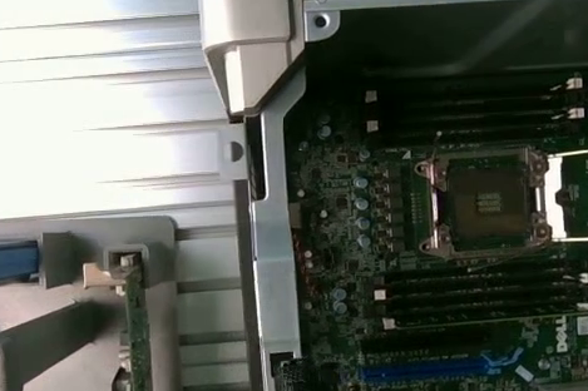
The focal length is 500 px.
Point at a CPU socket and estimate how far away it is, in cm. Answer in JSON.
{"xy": [485, 193], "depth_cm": 35.3}
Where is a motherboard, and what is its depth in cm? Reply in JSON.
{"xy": [485, 223], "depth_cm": 35.3}
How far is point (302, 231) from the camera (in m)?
0.35
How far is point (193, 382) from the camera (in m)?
0.38
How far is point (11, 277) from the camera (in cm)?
30.2
